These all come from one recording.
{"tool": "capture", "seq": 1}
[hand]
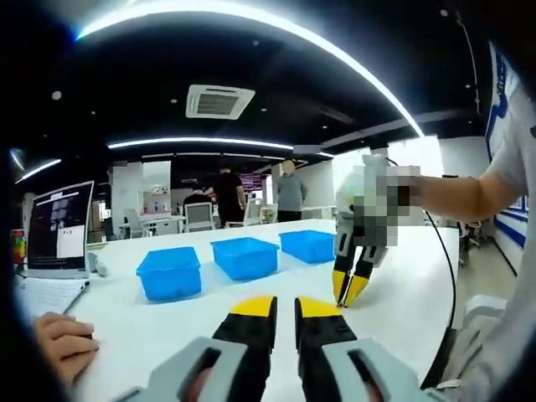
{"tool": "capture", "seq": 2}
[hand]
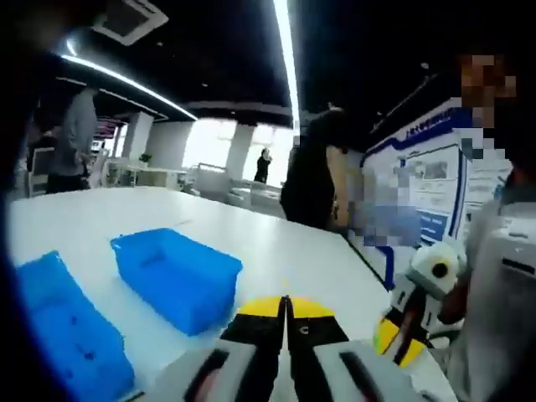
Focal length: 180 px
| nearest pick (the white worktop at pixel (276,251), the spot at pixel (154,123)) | The white worktop at pixel (276,251) |
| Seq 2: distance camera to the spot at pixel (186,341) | 0.4 ft |
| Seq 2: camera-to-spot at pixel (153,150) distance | 13.3 ft |
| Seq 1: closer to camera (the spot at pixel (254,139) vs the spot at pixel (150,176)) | The spot at pixel (150,176) |
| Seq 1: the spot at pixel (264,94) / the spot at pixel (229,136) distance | 5.5 ft |
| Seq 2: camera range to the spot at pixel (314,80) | 7.2 ft |
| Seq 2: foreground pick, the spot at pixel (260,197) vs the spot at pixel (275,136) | The spot at pixel (260,197) |
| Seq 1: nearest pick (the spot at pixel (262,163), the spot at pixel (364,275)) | The spot at pixel (364,275) |
